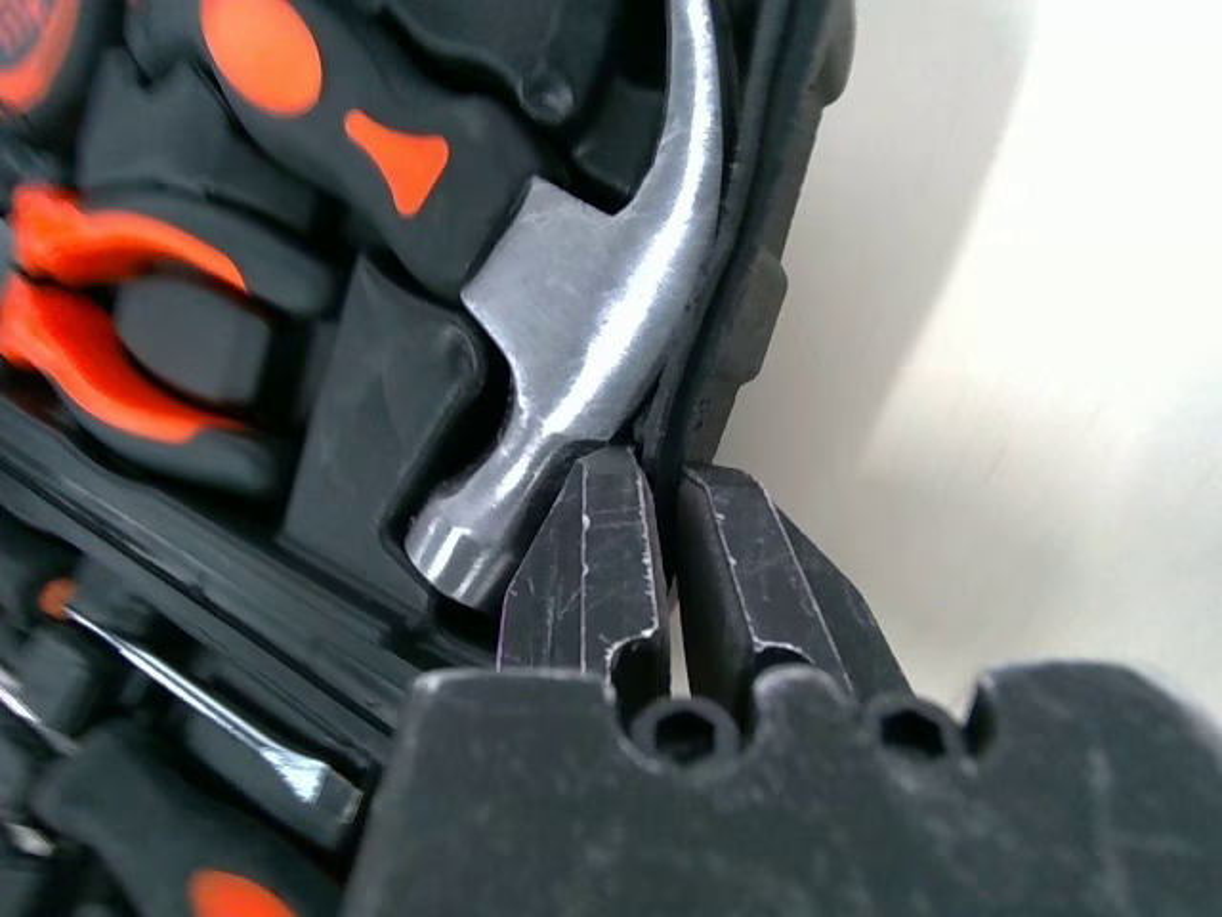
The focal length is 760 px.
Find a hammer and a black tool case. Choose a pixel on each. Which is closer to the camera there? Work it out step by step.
Hammer: at (583, 291), depth ≈ 10.5 cm
Black tool case: at (308, 616), depth ≈ 14.0 cm
Compare the depths: 10.5 < 14.0
Answer: hammer
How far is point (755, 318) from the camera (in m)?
0.10
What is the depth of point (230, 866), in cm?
14.1
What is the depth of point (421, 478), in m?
0.13
